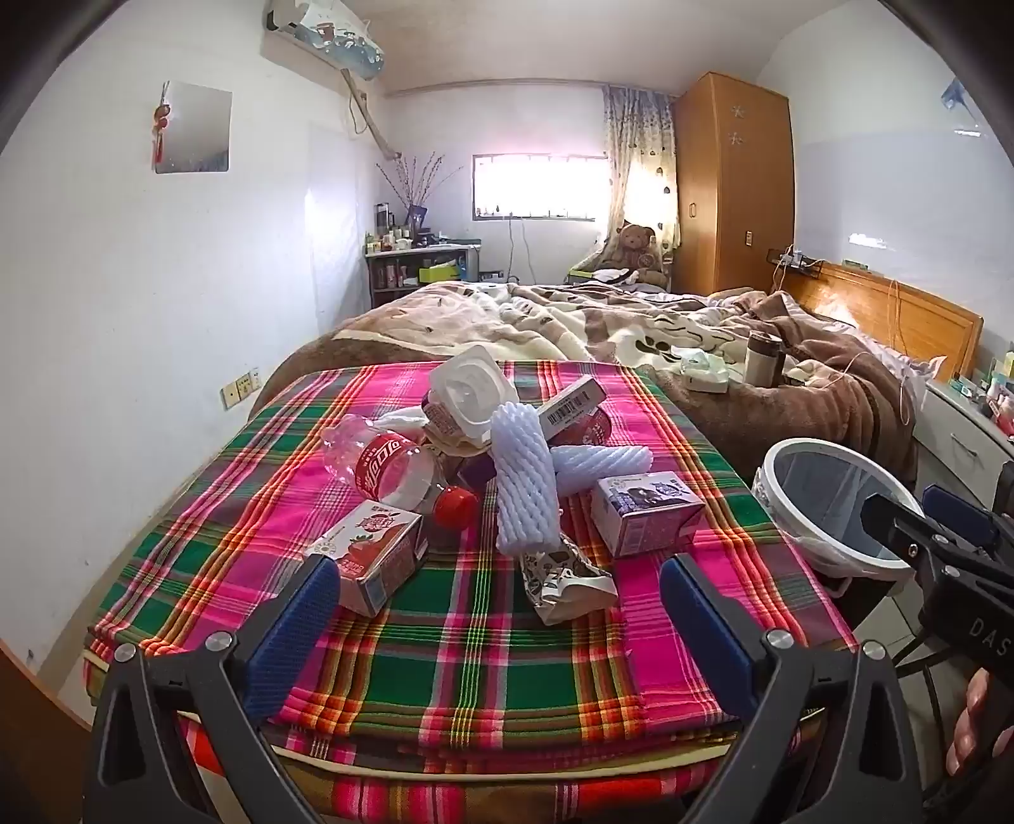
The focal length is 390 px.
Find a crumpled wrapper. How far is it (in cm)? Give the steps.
Location: (564, 580)
Endpoints: (530, 601), (596, 566)
Apparent size = sqrt((596 - 530)**2 + (601 - 566)**2) = 75 px
Physical size ~ 4.3 cm
Distance = focal length * physical size / apparent size = 390 * 4.3 / 75 = 22.4 cm
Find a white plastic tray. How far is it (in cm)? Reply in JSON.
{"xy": [469, 390], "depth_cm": 29.5}
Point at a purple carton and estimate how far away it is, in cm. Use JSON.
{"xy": [647, 511], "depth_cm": 24.2}
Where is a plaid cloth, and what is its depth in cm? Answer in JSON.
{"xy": [482, 641], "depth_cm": 20.2}
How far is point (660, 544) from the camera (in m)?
0.255
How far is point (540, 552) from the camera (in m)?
0.224
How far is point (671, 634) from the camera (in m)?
0.197
